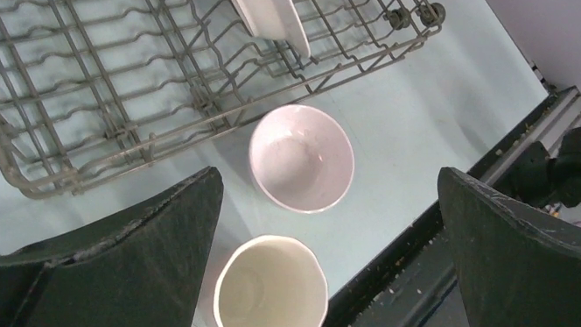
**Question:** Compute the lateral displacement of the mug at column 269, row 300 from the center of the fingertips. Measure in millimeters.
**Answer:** left: 54 millimeters

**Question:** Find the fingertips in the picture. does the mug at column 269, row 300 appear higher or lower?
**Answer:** lower

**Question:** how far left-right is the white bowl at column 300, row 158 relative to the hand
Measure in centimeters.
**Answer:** left: 3.3 centimeters

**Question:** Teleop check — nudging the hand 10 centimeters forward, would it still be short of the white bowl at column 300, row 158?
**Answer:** yes

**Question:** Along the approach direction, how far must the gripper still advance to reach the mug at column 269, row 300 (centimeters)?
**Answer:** roughly 1.4 centimeters

